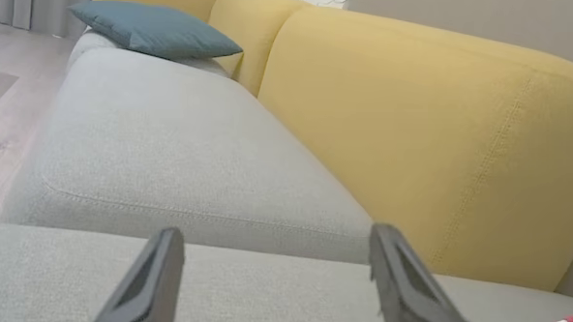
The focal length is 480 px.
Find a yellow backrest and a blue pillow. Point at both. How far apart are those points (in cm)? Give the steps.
Yellow backrest: at (448, 139), depth ≈ 74.4 cm
Blue pillow: at (152, 28), depth ≈ 162.4 cm
Offset across the image ≈ 84.8 cm
Depth offset = 162.4 − 74.4 = 88.0 cm
Distance = √(offset across the image² + depth offset²) = √(84.8² + 88.0²) = 122.2 cm
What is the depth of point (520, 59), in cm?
71.5
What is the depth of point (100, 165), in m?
0.643
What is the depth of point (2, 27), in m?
3.096
